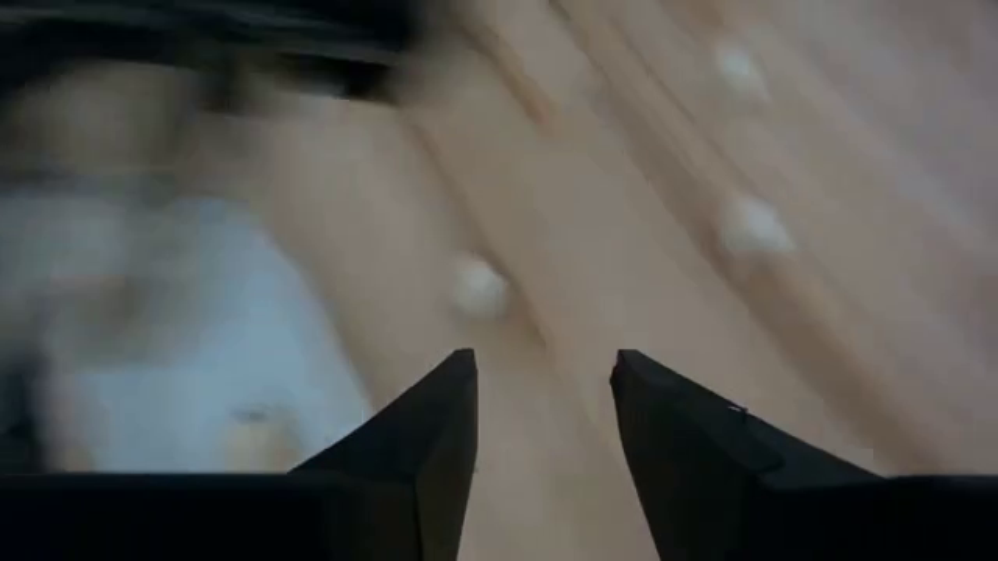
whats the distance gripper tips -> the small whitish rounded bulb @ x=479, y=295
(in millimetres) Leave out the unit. 229
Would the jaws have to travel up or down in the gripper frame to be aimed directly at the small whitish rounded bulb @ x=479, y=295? down
